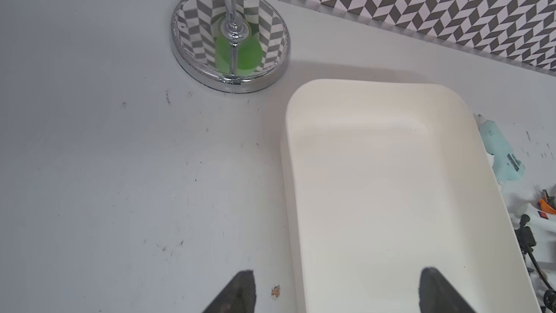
Input: How far does the chrome stand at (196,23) sit to either side of the jaws (millimetres)? A rough figure will do.
Output: 152 to the left
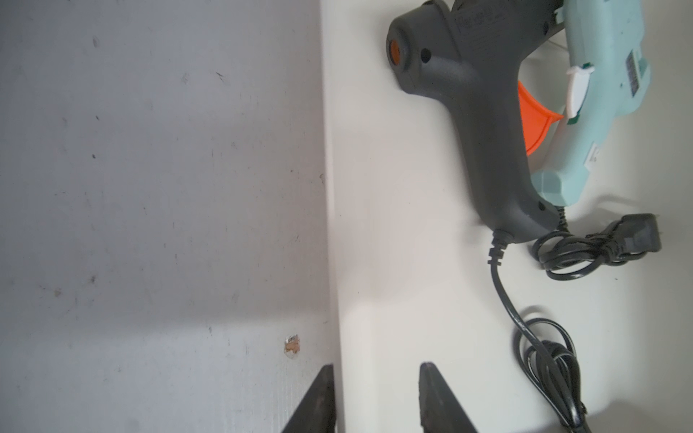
Input: How far does the pale blue gun sit to either side of the jaws (millimetres)? A rough figure will do.
Output: 148 to the right
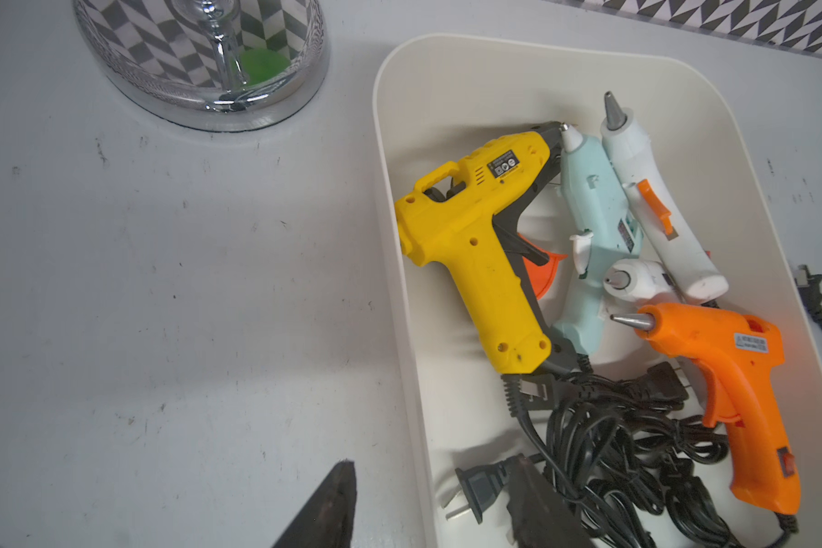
Input: How far does the yellow gun at (457,229) sit to either side of the jaws (millimetres)? A rough figure will do.
Output: 32 to the right
